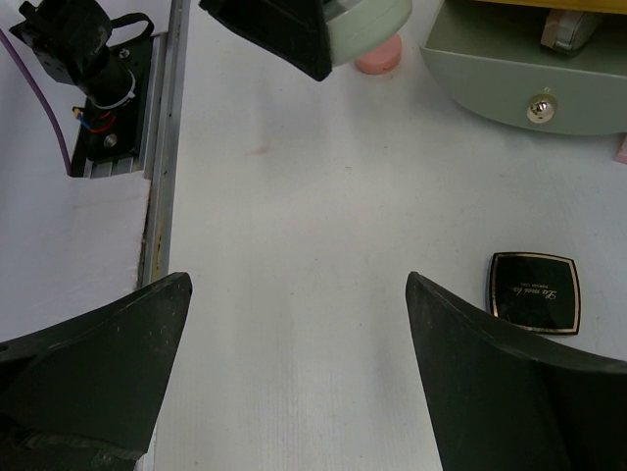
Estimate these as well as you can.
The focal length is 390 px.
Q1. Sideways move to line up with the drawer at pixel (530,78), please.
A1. 179 mm right.

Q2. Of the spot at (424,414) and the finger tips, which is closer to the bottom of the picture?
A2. The spot at (424,414).

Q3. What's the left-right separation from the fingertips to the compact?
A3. 183 mm right.

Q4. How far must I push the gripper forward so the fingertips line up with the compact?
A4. 82 mm.

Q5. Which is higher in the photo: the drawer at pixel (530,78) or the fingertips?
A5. The drawer at pixel (530,78).

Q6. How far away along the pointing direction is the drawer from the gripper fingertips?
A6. 213 mm.

